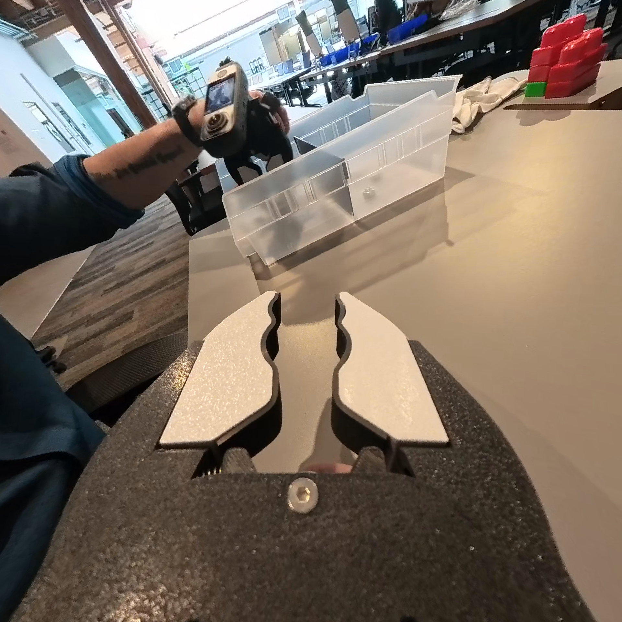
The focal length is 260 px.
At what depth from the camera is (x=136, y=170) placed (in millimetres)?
366

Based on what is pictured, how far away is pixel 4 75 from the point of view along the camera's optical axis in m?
3.814

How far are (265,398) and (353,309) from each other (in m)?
0.055

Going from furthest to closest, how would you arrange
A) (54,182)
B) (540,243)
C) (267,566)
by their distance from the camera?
(54,182)
(540,243)
(267,566)

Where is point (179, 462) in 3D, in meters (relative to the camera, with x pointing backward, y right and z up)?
(-0.059, -0.029, -0.034)

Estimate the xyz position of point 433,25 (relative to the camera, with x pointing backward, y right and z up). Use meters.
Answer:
(-2.218, 1.042, 2.430)

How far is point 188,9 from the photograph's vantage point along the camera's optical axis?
185.81 inches

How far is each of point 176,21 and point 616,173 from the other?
744.2 cm

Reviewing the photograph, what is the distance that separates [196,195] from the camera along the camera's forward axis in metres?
1.750

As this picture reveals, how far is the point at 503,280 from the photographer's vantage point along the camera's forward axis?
206mm

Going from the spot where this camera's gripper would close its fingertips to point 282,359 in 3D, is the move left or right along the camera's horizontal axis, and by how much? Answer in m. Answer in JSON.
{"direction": "left", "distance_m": 0.023}

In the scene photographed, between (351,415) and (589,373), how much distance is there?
165 millimetres

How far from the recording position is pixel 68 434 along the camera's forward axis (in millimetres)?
260

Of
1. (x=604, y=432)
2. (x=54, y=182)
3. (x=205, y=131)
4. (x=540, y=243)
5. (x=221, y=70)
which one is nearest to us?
(x=604, y=432)

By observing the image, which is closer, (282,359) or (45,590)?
(45,590)

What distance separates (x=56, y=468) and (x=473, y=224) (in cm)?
46.8

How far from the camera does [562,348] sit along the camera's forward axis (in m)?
0.159

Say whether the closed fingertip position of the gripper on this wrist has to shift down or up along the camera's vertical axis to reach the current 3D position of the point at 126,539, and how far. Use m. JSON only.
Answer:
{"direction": "down", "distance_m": 0.047}

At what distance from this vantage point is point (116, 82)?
2695 mm

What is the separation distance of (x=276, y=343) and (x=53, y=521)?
290 mm

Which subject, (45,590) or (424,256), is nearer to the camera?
(45,590)

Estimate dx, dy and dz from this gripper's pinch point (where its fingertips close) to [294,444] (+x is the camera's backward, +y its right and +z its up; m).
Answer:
(-0.030, -0.009, -0.097)

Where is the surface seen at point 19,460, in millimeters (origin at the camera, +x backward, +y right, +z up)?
(-225, -251, -129)

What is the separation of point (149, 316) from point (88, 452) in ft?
6.814

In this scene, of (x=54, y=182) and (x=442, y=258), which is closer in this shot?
(x=442, y=258)

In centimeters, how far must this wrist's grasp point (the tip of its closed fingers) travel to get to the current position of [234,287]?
21.3

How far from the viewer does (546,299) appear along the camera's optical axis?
18.4 centimetres
